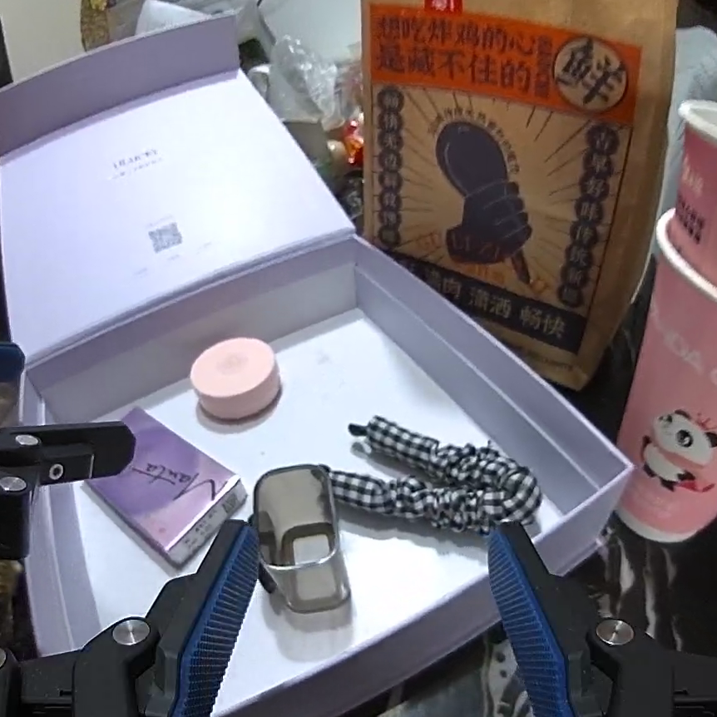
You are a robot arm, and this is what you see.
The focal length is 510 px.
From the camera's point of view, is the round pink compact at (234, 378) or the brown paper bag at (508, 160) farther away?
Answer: the round pink compact
